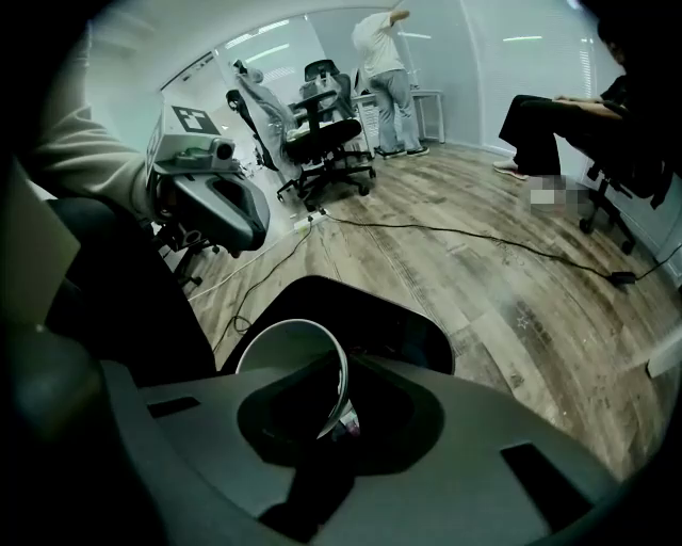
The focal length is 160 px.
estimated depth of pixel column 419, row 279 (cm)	46
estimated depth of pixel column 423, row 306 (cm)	40
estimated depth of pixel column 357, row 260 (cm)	60
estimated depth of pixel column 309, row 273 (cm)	63
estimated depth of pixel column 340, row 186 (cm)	125
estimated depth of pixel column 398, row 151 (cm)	147
